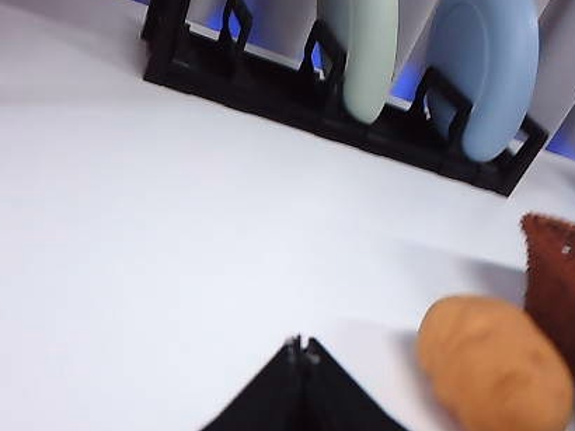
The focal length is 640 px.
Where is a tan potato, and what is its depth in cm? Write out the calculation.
Position in the image: (495, 369)
Endpoints: (449, 409), (541, 332)
Span in the image = sqrt((541 - 449)^2 + (409 - 332)^2) = 120 px
Actual span: about 6.1 cm
Depth = focal length * actual span / span in the image = 640 * 6.1 / 120 = 32.5 cm
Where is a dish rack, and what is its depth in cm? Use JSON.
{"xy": [190, 62], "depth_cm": 54.3}
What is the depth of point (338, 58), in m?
0.563
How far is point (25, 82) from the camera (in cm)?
43.5
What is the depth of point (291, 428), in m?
0.105
